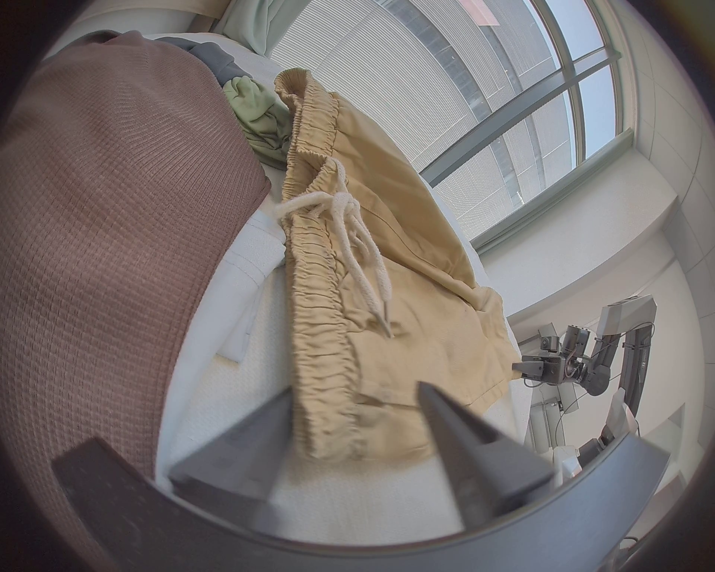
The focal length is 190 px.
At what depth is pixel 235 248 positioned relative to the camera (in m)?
0.082

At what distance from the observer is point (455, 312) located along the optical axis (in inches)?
8.98

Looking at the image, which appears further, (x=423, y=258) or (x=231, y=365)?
(x=423, y=258)

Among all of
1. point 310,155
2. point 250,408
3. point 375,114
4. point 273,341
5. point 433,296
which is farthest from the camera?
point 375,114

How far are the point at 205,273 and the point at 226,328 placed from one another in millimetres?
24

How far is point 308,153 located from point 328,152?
0.019m

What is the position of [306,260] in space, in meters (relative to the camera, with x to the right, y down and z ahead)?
(-0.028, -0.014, 0.105)

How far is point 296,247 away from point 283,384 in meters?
0.074

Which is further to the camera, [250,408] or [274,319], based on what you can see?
[274,319]

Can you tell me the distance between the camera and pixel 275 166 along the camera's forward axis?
6.00 inches

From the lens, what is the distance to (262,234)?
0.323 feet

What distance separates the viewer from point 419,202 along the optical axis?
0.571 ft

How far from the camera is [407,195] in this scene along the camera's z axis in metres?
0.169

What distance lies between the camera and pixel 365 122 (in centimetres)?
13.1

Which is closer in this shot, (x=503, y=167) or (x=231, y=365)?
(x=231, y=365)

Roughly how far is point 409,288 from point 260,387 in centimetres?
16.2

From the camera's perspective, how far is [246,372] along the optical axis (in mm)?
75

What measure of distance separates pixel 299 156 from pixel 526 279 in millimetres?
2191

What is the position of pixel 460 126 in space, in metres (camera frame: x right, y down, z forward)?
(0.719, -1.118, 1.000)

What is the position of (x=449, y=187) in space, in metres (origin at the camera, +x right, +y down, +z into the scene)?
(0.744, -0.795, 1.361)

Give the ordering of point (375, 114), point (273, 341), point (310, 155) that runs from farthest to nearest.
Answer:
1. point (375, 114)
2. point (310, 155)
3. point (273, 341)

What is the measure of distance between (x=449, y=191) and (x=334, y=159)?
1.642m

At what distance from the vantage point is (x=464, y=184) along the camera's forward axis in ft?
4.406
